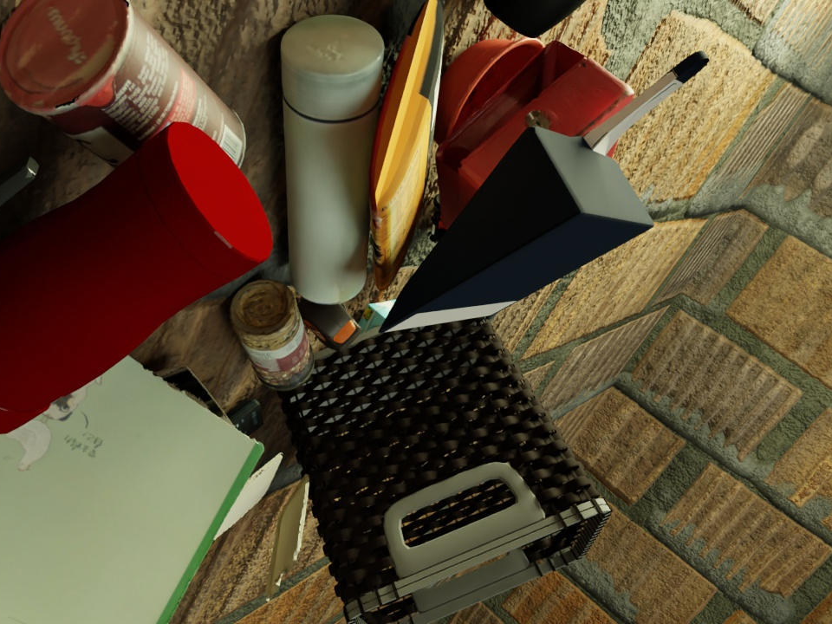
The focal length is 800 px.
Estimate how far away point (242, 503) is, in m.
0.596
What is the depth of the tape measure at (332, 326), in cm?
73.3
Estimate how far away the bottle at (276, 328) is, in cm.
68.2
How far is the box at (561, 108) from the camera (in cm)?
68.5
